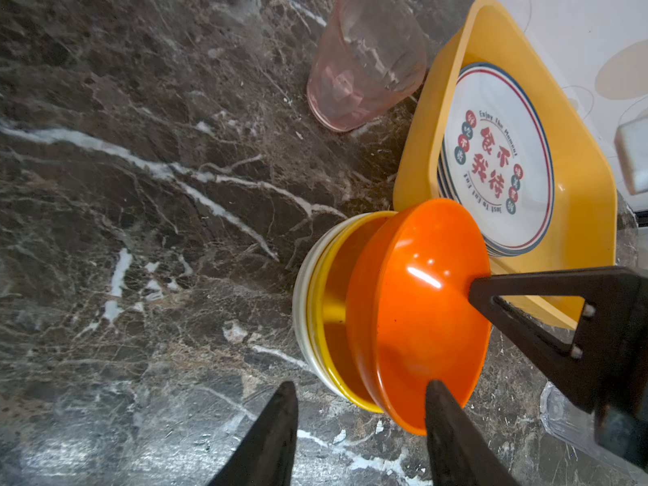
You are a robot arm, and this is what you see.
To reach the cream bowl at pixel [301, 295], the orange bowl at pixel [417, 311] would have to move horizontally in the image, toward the left.
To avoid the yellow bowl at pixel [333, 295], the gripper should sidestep right.
